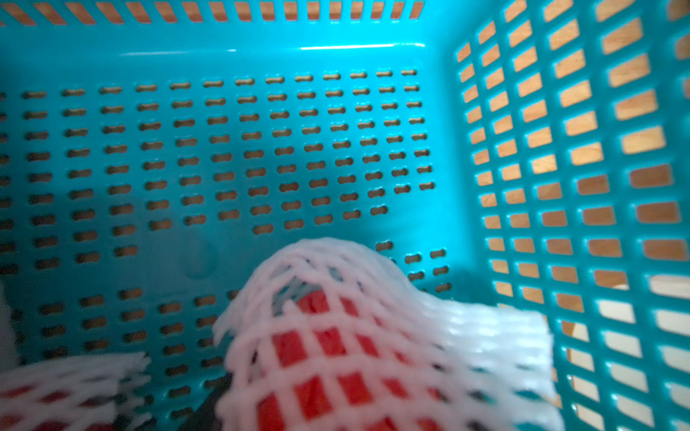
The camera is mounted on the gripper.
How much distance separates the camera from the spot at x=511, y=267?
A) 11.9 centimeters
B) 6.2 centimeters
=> A
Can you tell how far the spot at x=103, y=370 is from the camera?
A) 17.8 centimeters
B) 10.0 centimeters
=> B
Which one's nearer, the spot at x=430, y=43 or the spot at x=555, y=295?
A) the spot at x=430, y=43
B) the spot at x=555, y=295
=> B
